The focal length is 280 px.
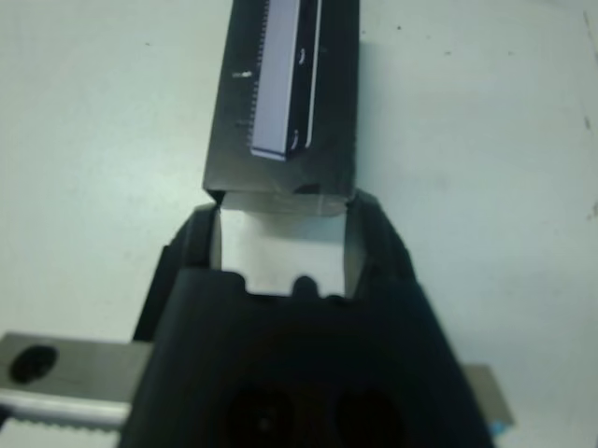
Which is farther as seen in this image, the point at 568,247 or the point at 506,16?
the point at 506,16

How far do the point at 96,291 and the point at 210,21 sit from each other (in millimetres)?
165

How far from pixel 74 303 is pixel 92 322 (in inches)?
0.55

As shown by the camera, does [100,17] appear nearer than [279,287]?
No

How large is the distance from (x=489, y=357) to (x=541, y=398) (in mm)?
32

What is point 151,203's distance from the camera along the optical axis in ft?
0.484

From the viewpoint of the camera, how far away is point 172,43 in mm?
161

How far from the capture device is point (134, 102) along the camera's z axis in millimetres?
157

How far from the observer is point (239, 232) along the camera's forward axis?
143 mm

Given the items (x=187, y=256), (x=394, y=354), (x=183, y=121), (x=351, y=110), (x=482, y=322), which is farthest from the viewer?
(x=183, y=121)

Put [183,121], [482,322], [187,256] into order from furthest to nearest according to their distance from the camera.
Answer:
[183,121]
[482,322]
[187,256]

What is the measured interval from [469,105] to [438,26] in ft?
0.168

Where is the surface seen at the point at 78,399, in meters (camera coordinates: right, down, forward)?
(-0.034, 0.029, 0.045)

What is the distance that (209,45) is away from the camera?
0.526ft

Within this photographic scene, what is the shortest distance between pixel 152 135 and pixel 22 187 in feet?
0.258

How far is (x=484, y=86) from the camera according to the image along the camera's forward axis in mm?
151

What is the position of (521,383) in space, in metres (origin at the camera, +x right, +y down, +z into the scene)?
(0.113, 0.075, 0.127)

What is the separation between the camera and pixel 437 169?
0.474ft

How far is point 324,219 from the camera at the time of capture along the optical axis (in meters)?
0.143

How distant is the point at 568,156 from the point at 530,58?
0.061 metres

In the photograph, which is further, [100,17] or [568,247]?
[100,17]

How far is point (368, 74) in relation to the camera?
0.154 metres

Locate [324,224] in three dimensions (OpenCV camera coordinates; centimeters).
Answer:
(2.2, 0.0, 14.2)
